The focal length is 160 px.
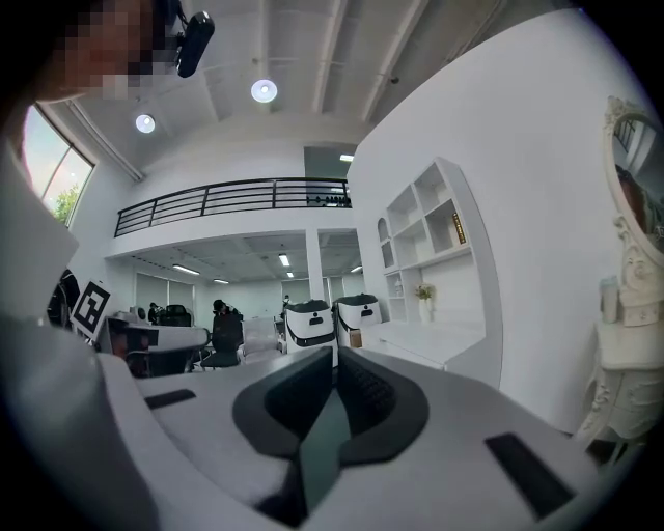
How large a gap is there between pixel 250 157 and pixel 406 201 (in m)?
4.003

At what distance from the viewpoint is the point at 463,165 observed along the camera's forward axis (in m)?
0.839

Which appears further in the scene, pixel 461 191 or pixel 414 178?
pixel 414 178

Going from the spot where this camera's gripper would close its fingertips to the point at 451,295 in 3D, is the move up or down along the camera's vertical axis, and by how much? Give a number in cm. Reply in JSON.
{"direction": "down", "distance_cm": 15.6}

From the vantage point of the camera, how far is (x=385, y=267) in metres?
1.634

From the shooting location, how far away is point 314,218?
113.11 inches

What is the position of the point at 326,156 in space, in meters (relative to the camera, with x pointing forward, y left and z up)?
(4.085, 0.274, 3.393)

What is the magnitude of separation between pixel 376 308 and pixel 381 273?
52.7cm

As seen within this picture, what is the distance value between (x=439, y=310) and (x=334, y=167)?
202.06 inches

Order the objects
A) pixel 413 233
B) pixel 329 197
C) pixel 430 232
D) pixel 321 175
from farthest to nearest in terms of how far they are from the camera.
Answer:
pixel 321 175 > pixel 329 197 > pixel 413 233 > pixel 430 232

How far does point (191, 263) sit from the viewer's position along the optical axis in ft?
12.613

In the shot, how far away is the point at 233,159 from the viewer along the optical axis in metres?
3.076

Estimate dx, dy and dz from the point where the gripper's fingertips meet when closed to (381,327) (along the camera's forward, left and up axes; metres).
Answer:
(1.303, -0.442, -0.497)

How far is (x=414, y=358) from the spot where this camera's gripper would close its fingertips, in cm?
88.7

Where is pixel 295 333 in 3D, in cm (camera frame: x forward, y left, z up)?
(170.3, 46.4, -73.9)

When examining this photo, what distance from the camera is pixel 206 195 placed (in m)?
2.667

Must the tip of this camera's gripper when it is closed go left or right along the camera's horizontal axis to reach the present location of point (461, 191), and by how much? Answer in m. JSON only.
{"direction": "right", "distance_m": 0.829}

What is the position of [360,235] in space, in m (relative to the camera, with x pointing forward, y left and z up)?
(2.857, -0.467, 0.623)

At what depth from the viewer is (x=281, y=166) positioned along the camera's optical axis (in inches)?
130.24

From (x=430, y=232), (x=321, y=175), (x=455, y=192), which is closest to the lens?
(x=455, y=192)

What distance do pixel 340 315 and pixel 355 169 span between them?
8.928 ft

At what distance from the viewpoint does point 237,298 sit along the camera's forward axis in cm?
576.1

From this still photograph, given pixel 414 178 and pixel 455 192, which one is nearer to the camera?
pixel 455 192

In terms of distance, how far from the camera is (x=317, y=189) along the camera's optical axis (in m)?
3.276

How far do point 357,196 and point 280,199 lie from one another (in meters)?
1.572

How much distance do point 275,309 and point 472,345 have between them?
21.059 ft
